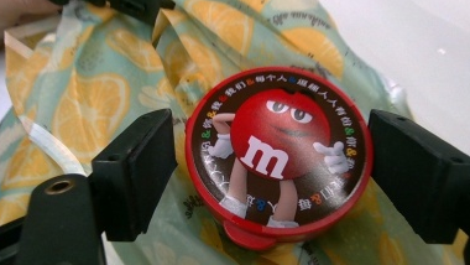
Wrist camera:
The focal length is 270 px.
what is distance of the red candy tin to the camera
~8.2 centimetres.
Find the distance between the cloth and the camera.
~14.0 centimetres.
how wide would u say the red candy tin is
~5.6 centimetres.
